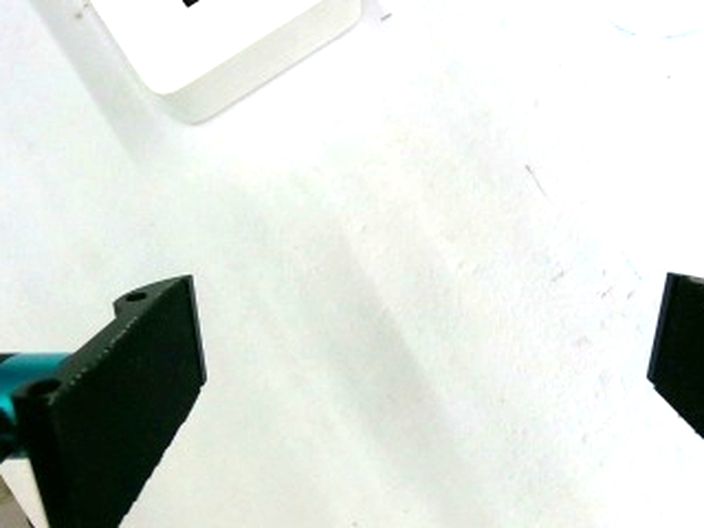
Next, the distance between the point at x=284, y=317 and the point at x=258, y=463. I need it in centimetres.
5.6
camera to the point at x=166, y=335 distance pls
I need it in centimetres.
8.7
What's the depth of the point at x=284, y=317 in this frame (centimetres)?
18.7
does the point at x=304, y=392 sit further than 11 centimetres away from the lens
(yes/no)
yes
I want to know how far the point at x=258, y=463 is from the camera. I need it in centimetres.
18.4
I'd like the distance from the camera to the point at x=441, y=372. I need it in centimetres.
18.4
